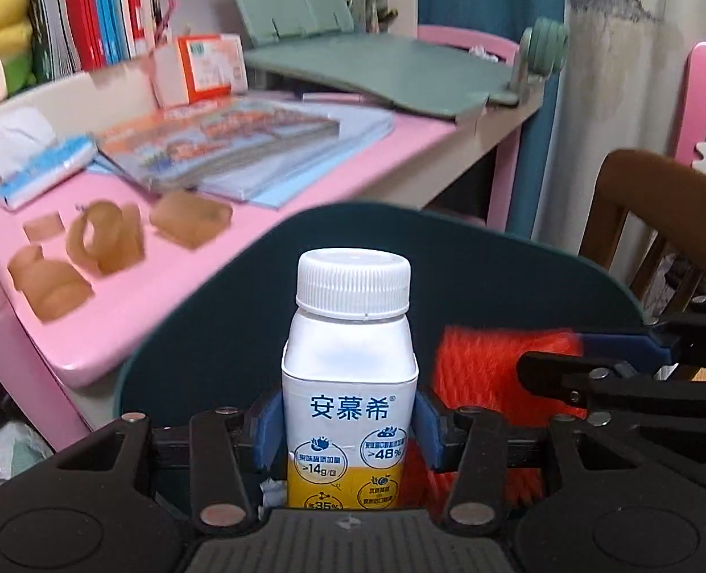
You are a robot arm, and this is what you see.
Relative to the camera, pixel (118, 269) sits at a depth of 21.5 centimetres.
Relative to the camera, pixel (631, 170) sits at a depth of 34.3 centimetres.
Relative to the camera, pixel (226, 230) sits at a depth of 24.7 centimetres.
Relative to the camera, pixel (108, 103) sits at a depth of 43.2 centimetres.
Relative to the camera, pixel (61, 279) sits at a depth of 19.2 centimetres.
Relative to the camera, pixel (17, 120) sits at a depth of 31.7 centimetres.
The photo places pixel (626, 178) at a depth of 35.0 centimetres.
